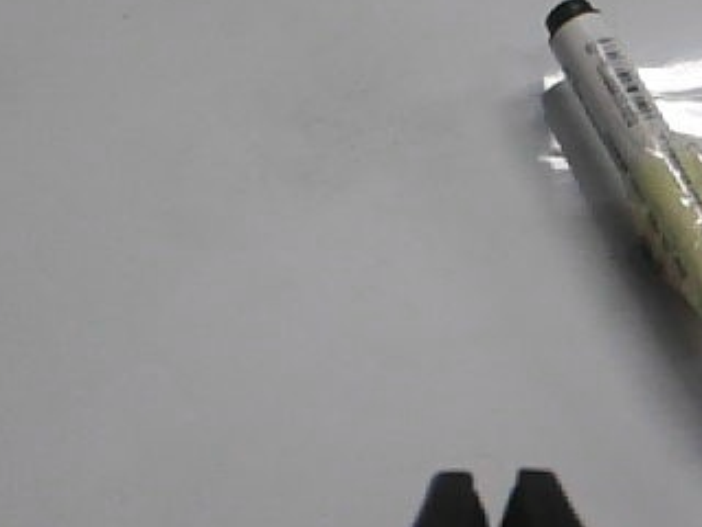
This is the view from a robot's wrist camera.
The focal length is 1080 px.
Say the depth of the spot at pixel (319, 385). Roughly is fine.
About 27 centimetres from the camera.
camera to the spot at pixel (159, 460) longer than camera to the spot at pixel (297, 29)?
no
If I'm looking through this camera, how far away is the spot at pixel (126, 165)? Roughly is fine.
Roughly 30 centimetres from the viewpoint.
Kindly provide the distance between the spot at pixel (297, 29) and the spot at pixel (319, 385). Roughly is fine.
I'd say 10 centimetres.
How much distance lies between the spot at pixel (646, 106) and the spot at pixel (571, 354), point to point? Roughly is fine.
Looks like 6 centimetres.
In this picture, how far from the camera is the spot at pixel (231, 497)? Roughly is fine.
It's about 26 centimetres away.
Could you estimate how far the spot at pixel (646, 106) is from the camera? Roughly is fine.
It's 26 centimetres away.
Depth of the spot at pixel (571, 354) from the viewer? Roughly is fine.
I'd estimate 26 centimetres.
